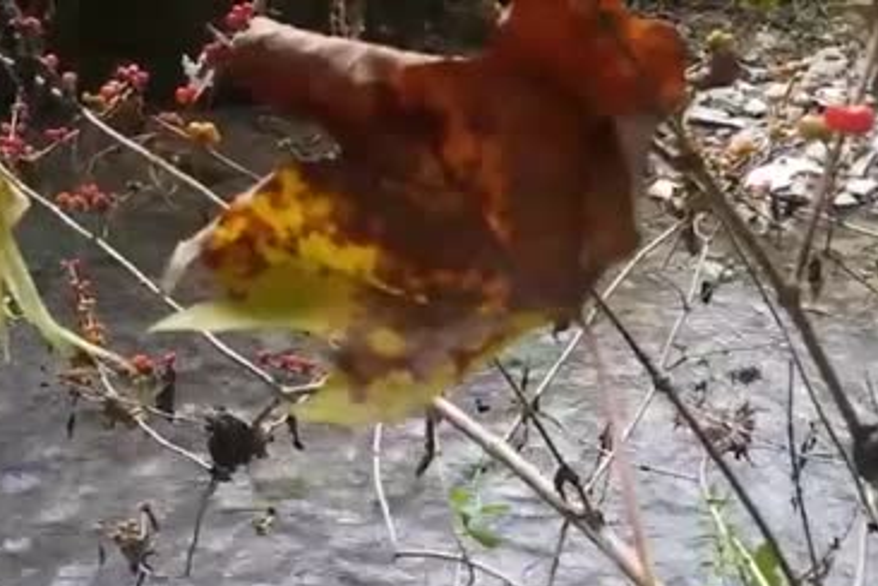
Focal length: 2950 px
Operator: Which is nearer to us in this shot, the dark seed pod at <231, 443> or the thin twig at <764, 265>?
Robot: The thin twig.
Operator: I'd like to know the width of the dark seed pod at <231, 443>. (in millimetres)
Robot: 23 millimetres.
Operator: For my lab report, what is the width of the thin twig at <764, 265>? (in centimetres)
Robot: 0.4 centimetres.
